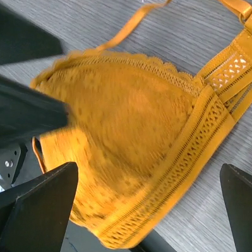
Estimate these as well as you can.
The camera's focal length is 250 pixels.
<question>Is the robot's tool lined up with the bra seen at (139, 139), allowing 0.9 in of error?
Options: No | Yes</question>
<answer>Yes</answer>
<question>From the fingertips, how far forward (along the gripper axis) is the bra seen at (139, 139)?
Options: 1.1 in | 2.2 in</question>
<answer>1.1 in</answer>
